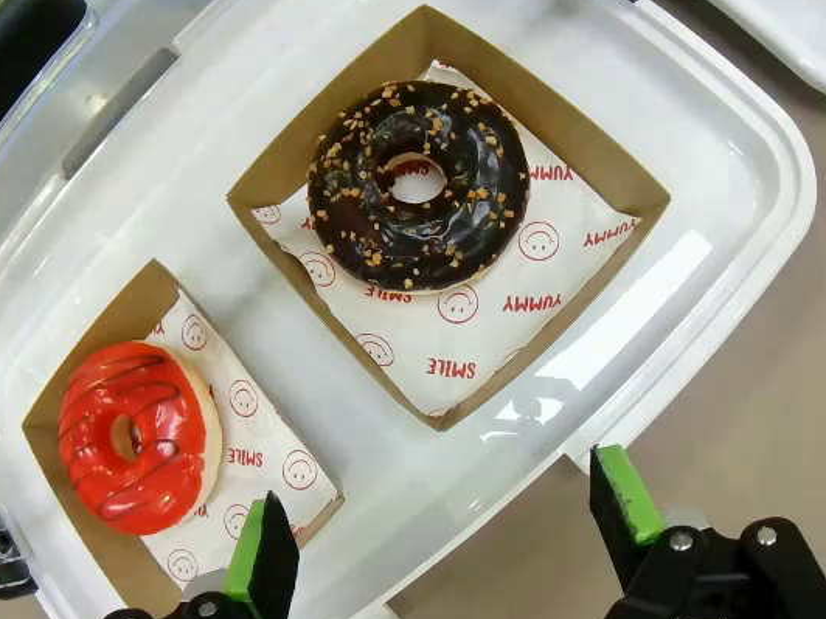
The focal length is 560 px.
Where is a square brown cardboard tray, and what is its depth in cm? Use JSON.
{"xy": [427, 36], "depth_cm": 24.2}
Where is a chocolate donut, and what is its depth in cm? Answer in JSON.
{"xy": [437, 244], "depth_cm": 21.7}
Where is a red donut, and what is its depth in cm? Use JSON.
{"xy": [134, 399], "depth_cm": 23.8}
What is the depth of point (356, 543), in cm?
23.6
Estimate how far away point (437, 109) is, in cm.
22.3
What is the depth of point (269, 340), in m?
0.261
